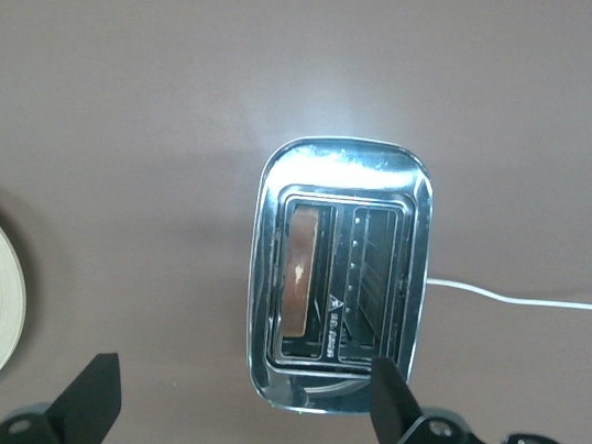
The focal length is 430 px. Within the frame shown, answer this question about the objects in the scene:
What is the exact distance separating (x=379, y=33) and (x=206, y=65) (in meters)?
0.221

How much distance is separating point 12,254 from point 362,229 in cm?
42.8

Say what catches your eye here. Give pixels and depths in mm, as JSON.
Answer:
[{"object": "bread", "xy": [303, 264], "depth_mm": 379}, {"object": "toaster", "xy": [337, 276], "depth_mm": 383}]

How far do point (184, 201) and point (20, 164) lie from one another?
0.717 ft

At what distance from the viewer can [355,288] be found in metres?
0.400

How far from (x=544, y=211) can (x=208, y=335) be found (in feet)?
1.547

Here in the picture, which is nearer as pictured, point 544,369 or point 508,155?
point 508,155

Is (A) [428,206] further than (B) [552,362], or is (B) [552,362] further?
(B) [552,362]

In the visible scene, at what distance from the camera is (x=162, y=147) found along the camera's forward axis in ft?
1.760

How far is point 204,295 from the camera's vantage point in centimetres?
56.2

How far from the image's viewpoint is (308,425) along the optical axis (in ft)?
1.933

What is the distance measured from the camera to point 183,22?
20.45 inches

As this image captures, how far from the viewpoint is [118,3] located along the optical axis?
20.21 inches

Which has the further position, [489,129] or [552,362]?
[552,362]

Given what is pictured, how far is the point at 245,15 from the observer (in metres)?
0.522

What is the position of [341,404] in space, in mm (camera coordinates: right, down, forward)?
(42, 169, 399)

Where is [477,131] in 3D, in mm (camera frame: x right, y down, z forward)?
(232, -117, 551)

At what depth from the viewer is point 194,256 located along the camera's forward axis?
0.555 m
